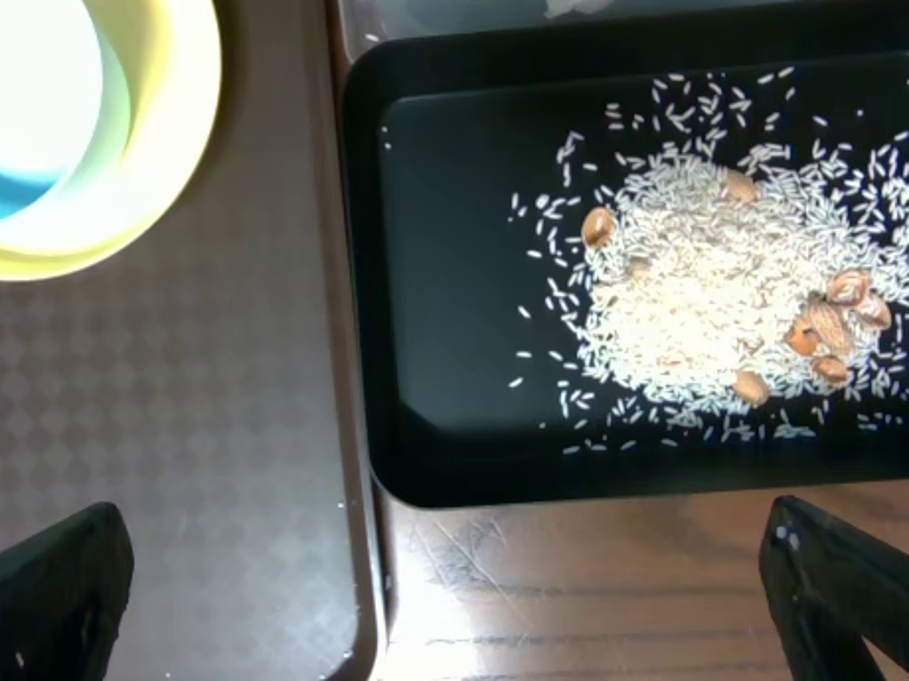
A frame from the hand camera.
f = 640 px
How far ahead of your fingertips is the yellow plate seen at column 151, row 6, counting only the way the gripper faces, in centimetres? 24.1 centimetres.
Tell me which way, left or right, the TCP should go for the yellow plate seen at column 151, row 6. Left.
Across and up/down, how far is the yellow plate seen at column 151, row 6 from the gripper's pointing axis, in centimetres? Left by 12.6 centimetres / up by 8.2 centimetres.
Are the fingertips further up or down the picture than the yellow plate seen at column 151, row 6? Down.
